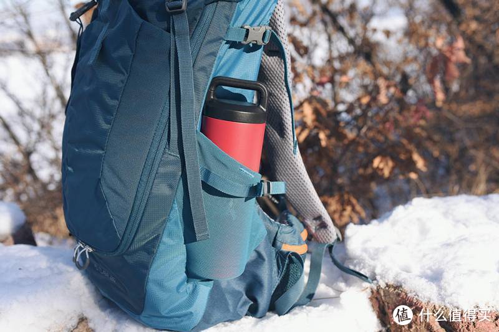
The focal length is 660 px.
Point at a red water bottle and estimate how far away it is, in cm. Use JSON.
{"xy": [237, 121], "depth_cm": 79.7}
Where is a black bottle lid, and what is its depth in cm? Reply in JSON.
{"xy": [236, 105], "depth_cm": 80.1}
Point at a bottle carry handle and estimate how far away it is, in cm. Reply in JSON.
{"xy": [239, 85], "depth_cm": 80.4}
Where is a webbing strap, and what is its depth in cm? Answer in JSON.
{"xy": [189, 121], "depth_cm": 77.6}
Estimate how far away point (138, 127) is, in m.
0.79
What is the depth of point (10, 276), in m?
0.93
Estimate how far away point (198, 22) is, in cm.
77.7
